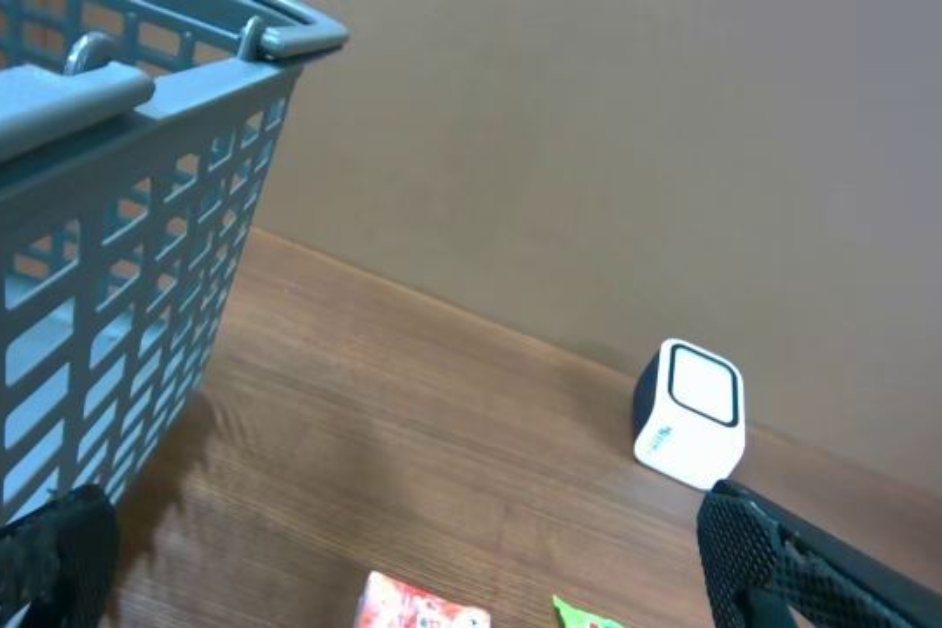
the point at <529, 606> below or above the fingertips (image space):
below
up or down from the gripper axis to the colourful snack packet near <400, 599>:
down
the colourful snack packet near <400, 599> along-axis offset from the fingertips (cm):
14.3
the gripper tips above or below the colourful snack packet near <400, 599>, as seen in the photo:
above
